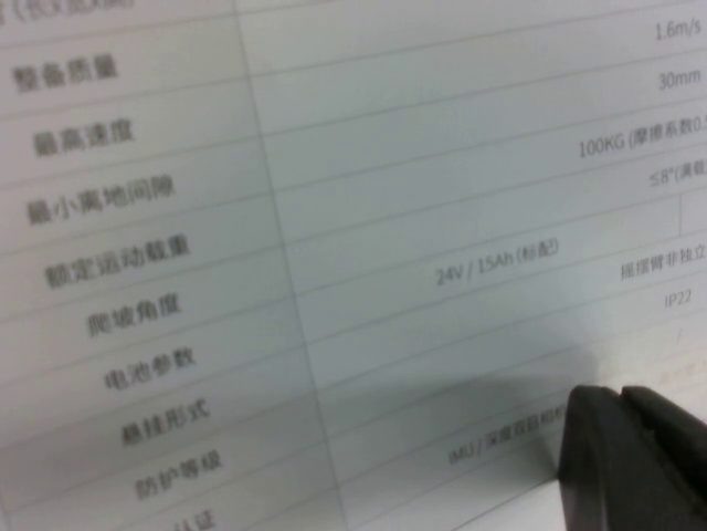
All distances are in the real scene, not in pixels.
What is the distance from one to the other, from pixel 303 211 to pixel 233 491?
1.68 inches

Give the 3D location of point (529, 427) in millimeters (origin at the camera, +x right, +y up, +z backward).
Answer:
(31, -26, -113)

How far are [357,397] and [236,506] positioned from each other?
0.024m

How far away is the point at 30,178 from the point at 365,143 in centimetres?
4.5

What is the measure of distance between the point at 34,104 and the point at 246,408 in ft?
0.163

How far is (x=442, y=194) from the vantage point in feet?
0.334

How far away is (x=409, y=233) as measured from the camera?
10.1 centimetres

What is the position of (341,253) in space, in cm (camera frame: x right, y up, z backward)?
(-0.1, 0.3, -9.9)

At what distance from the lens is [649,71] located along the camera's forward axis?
0.110 meters

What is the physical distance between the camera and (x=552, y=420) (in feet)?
0.378

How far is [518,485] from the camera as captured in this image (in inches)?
4.51

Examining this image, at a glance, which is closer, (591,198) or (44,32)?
(44,32)

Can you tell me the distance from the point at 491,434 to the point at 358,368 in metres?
0.027

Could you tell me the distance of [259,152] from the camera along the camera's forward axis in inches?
3.67

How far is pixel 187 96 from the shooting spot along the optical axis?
90 mm

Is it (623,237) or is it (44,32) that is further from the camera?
(623,237)

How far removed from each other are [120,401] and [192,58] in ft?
0.156

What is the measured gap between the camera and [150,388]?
0.094 meters

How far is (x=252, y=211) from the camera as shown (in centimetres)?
9.4

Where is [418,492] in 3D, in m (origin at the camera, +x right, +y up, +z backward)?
(0.011, -0.035, -0.109)
